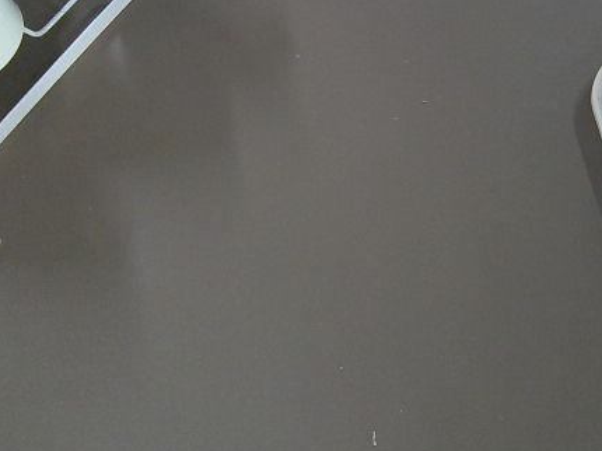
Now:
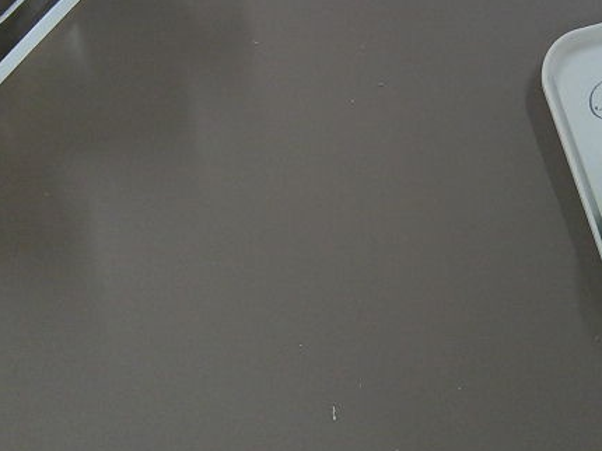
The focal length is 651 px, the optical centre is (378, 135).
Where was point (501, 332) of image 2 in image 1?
[544, 360]
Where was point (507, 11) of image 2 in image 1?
[557, 27]
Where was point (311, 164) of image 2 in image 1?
[353, 183]
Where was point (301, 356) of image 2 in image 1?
[341, 378]
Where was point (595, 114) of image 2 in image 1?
out of view
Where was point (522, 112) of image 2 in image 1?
[571, 133]
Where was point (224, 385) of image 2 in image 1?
[263, 405]
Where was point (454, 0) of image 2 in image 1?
[502, 15]
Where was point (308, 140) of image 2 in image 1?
[350, 158]
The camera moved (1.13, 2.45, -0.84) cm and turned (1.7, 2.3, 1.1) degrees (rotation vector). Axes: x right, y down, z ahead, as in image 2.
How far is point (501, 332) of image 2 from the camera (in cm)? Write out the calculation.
Same point in image 1: (544, 360)
Lens distortion: small
Corrected for the turn = (544, 360) rotated by (-1.7, -2.3, -1.1) degrees = (523, 377)
Disparity in y = 377 - 332 = 45 px
Pixels from centre = 377 - 135 = 242 px
Depth = (focal length × move down - pixels from centre × move ahead) / disparity = (651 × 2.45 - 242 × (-0.84)) / 45 = (1594.95 - (-203.28)) / 45 = 1798.23 / 45 = 40.0 cm
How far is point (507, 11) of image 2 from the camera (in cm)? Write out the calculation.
Same point in image 1: (557, 27)
Lens distortion: small
Corrected for the turn = (557, 27) rotated by (-1.7, -2.3, -1.1) degrees = (527, 45)
Disparity in y = 45 - 11 = 34 px
Pixels from centre = 45 - 135 = -90 px
Depth = (focal length × move down - pixels from centre × move ahead) / disparity = (651 × 2.45 - (-90) × (-0.84)) / 34 = (1594.95 - 75.6) / 34 = 1519.35 / 34 = 44.7 cm
